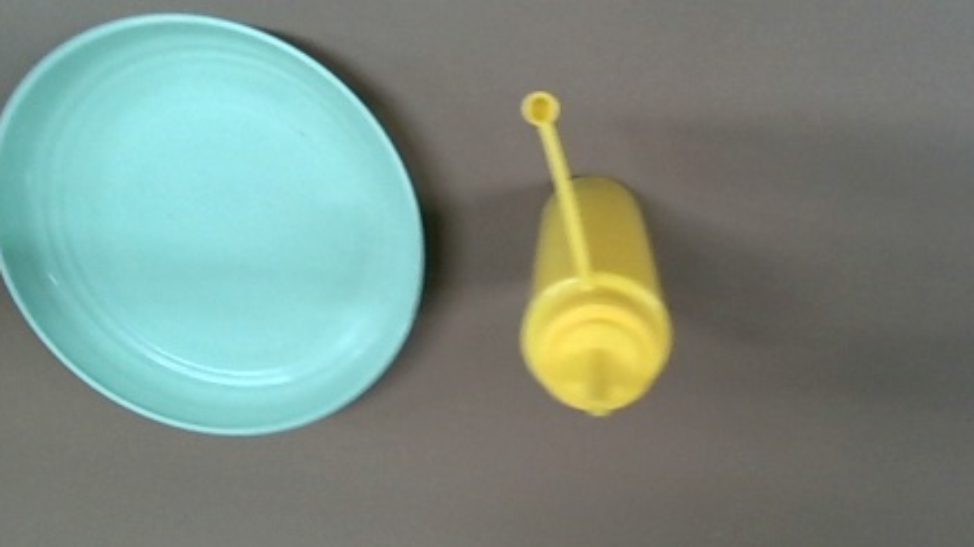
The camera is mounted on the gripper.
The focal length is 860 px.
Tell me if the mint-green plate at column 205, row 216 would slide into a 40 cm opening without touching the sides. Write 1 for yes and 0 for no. 1
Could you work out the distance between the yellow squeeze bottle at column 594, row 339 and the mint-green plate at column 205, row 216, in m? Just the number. 0.232
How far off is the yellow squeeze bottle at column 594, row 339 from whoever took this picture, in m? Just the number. 0.267
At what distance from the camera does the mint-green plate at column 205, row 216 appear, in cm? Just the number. 40.7
